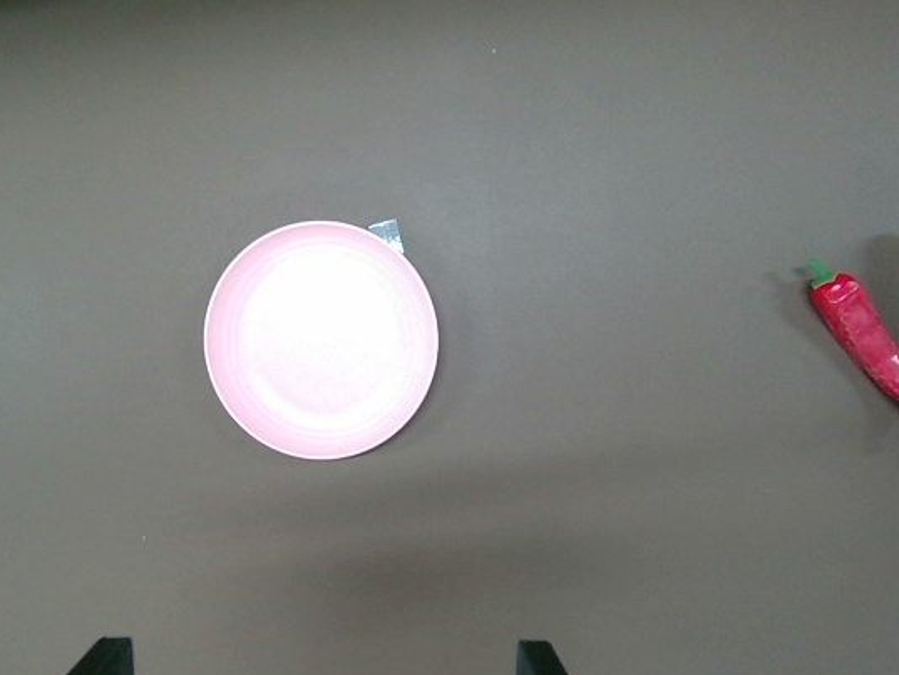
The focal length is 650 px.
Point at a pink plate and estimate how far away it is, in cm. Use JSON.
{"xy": [320, 330], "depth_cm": 55.3}
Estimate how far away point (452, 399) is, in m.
0.554
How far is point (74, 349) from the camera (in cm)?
58.4
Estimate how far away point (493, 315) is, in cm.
54.4
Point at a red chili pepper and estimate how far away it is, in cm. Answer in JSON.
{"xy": [841, 300], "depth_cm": 50.0}
